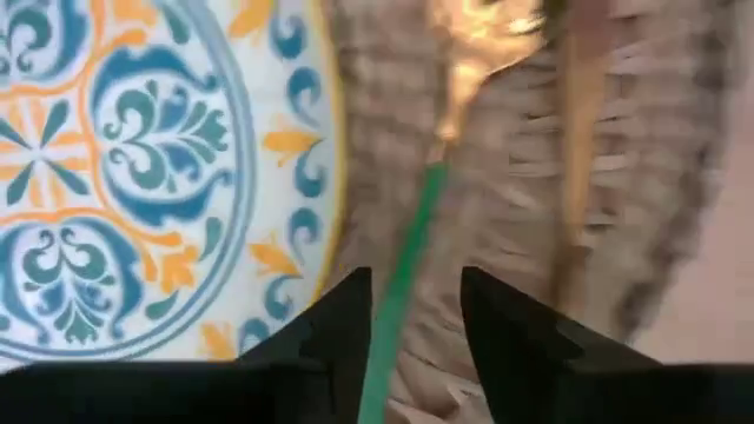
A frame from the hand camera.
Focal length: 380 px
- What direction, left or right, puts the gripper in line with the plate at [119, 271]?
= left
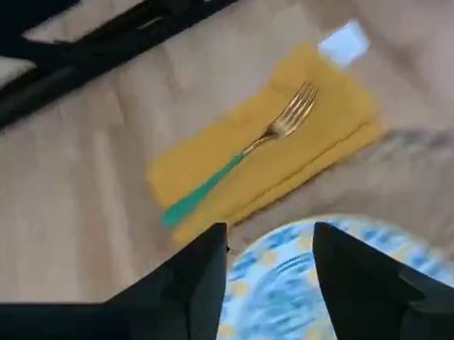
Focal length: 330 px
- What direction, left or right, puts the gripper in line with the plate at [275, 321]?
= right
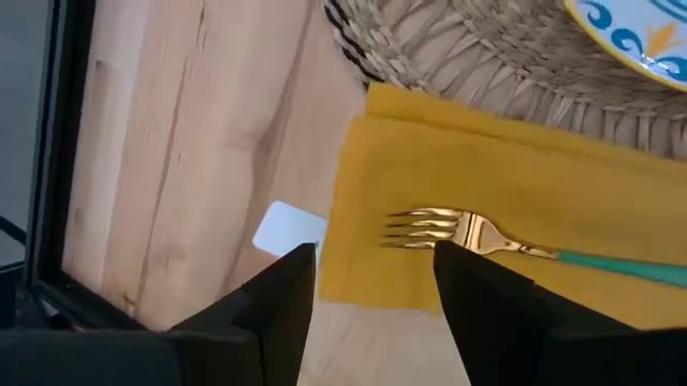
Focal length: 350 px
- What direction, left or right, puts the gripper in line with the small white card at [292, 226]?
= left
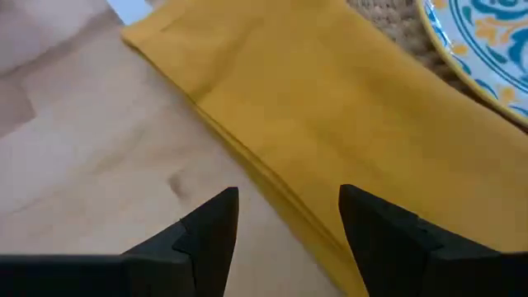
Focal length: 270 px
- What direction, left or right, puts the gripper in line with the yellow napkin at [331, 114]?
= right
